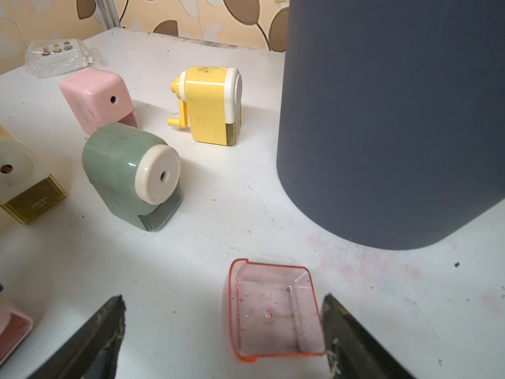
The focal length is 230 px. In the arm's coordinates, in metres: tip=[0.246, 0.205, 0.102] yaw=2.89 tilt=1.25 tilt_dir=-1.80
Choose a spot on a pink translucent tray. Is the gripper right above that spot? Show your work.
Pink translucent tray: at (274, 314)
Spot straight below the gripper: (230, 359)
Gap right in the picture ≈ 0.035 m
Gap up in the picture ≈ 0.028 m
Picture right, in the arm's axes = (cos(yaw), sin(yaw)) = (cos(2.89), sin(2.89)) = (-0.969, 0.249)
Picture up, in the arm's axes = (-sin(yaw), cos(yaw)) = (-0.249, -0.969)
Move = gap right × picture right + gap up × picture up = 0.035 × (-0.969, 0.249) + 0.028 × (-0.249, -0.969) = (-0.041, -0.018) m
Target = tip + move = (0.246, 0.205) + (-0.041, -0.018) = (0.205, 0.187) m
Length of the move = √((-0.041)² + (-0.018)²) = 0.045 m
Lined up (within 0.02 m)? 0.045 ≥ 0.02, so no
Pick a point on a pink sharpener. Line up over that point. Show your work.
Pink sharpener: at (95, 91)
Spot straight below the gripper: (230, 359)
Gap right in the picture ≈ -0.156 m
Gap up in the picture ≈ 0.230 m
Picture right, in the arm's axes = (cos(yaw), sin(yaw)) = (cos(2.89), sin(2.89)) = (-0.969, 0.249)
Picture up, in the arm's axes = (-sin(yaw), cos(yaw)) = (-0.249, -0.969)
Move = gap right × picture right + gap up × picture up = -0.156 × (-0.969, 0.249) + 0.230 × (-0.249, -0.969) = (0.094, -0.262) m
Target = tip + move = (0.246, 0.205) + (0.094, -0.262) = (0.340, -0.057) m
Length of the move = √(0.094² + (-0.262)²) = 0.278 m
Lined up before moving (within 0.02 m)? 0.278 ≥ 0.02, so no
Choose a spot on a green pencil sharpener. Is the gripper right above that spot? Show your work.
Green pencil sharpener: at (131, 162)
Spot straight below the gripper: (230, 359)
Gap right in the picture ≈ -0.073 m
Gap up in the picture ≈ 0.104 m
Picture right, in the arm's axes = (cos(yaw), sin(yaw)) = (cos(2.89), sin(2.89)) = (-0.969, 0.249)
Picture up, in the arm's axes = (-sin(yaw), cos(yaw)) = (-0.249, -0.969)
Move = gap right × picture right + gap up × picture up = -0.073 × (-0.969, 0.249) + 0.104 × (-0.249, -0.969) = (0.045, -0.119) m
Target = tip + move = (0.246, 0.205) + (0.045, -0.119) = (0.291, 0.086) m
Length of the move = √(0.045² + (-0.119)²) = 0.127 m
Lined up (within 0.02 m)? 0.127 ≥ 0.02, so no
